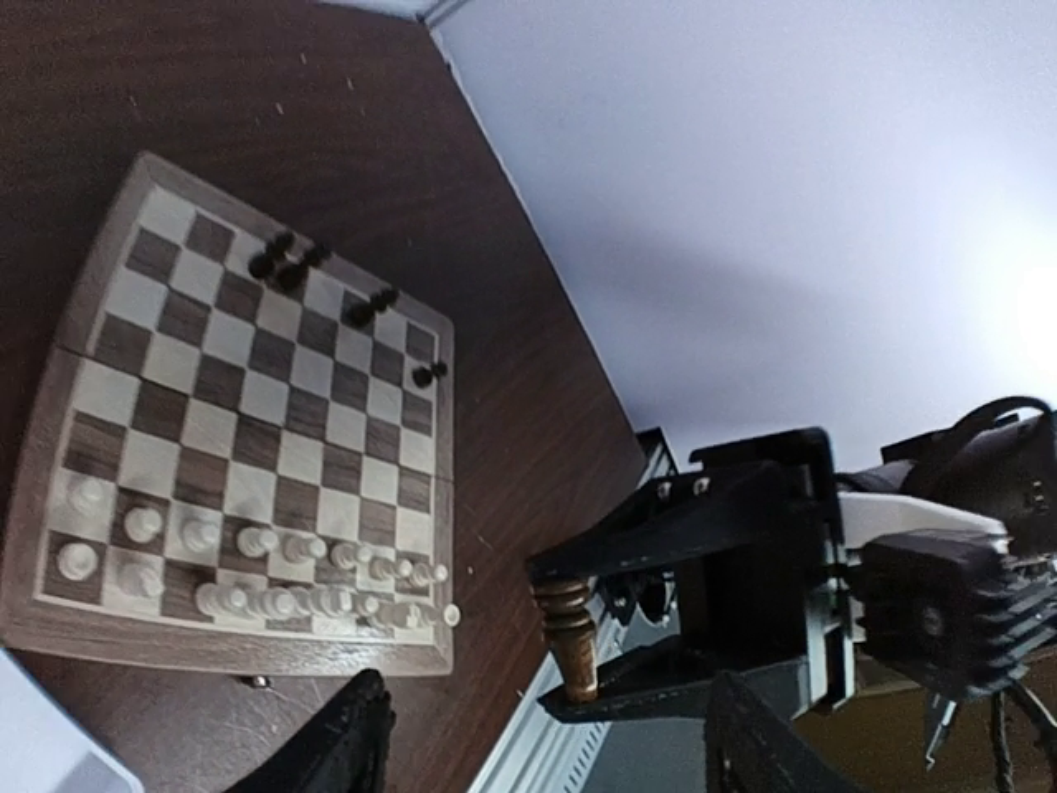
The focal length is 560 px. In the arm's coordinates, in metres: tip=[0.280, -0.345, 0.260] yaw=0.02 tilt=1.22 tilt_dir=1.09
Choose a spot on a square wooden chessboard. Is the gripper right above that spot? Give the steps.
Square wooden chessboard: pixel (215, 397)
Spot straight below the gripper: (180, 664)
Offset right in the picture ~ -0.017 m (measured in the arm's xy plane; from this camera angle, the point appears right of the landing spot)
Offset up in the picture ~ 0.144 m
Picture right, in the arm's axes = (cos(yaw), sin(yaw)) = (cos(0.02), sin(0.02)) = (1.000, 0.020)
Picture up, in the arm's axes = (-sin(yaw), cos(yaw)) = (-0.020, 1.000)
Move = offset right * picture right + offset up * picture up = -0.017 * (1.000, 0.020) + 0.144 * (-0.020, 1.000) = (-0.020, 0.144) m
New position = tip + move = (0.280, -0.345) + (-0.020, 0.144) = (0.260, -0.201) m
Distance to move = sqrt((-0.020)**2 + 0.144**2) = 0.145 m
Lined up (within 0.02 m)? 0.145 >= 0.02, so no
